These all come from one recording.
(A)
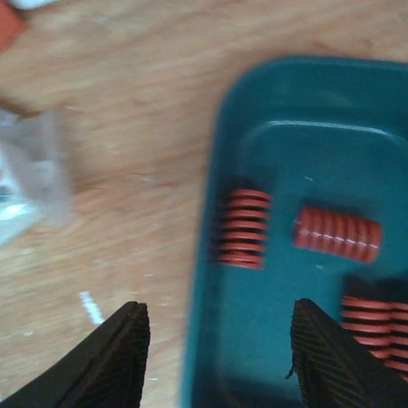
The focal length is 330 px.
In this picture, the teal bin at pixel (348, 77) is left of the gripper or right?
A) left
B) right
B
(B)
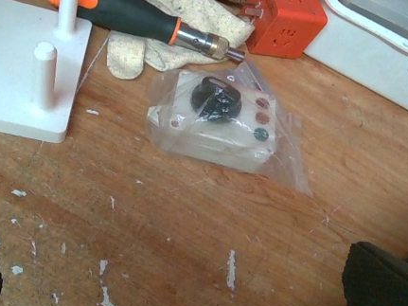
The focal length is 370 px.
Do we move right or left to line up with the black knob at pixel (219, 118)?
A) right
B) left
A
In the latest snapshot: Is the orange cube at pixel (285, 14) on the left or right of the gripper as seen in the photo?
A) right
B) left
A
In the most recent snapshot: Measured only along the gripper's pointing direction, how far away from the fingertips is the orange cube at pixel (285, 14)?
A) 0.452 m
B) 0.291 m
B
